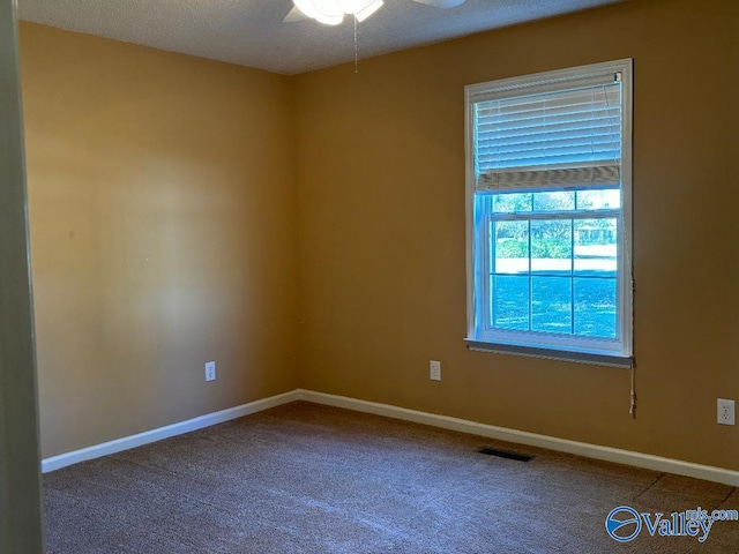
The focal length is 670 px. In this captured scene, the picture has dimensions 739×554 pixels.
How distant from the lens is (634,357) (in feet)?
11.6

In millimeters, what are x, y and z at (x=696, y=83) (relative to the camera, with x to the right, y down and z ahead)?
(1586, -937, 3242)

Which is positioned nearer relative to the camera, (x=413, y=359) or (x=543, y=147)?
(x=543, y=147)

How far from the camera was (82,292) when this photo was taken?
3789 mm

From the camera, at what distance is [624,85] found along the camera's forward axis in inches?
136

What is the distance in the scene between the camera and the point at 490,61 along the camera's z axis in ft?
13.0

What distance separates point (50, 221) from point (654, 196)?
10.5 ft

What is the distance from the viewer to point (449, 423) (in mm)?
4277

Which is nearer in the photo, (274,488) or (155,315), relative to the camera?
(274,488)

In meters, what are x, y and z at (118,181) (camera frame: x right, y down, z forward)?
(-1.48, -0.56, 3.94)

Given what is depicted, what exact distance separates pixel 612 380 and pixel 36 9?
3.53 metres

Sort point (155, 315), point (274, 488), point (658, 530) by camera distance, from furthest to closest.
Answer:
point (155, 315) > point (274, 488) > point (658, 530)

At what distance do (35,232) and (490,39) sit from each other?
2.77 m

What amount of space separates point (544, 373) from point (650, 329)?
0.66m

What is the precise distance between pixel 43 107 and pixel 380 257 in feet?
7.25

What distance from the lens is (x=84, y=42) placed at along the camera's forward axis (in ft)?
12.3

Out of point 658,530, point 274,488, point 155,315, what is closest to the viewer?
point 658,530

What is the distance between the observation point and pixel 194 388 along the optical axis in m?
4.40

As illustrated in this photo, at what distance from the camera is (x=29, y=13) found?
3371 millimetres

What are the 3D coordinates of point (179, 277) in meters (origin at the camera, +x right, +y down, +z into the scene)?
(-1.22, 0.00, 4.29)

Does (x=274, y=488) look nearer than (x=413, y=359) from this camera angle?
Yes

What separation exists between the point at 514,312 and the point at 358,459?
127cm

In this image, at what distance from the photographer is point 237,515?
3.04 meters
